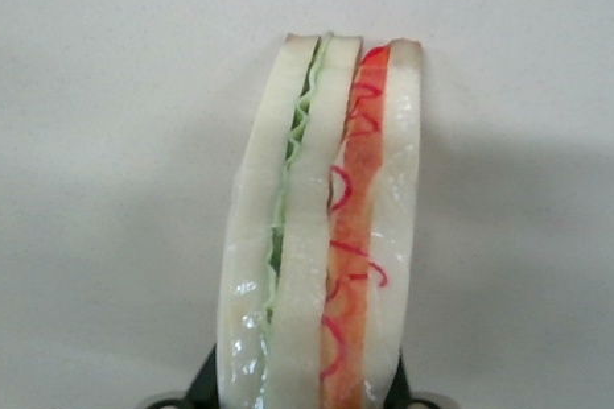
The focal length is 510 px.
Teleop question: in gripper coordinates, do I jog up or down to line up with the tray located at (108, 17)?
up

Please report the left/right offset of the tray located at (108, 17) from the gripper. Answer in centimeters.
7.3 left

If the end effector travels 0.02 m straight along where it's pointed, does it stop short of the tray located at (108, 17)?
yes

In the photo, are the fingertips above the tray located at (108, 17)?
no

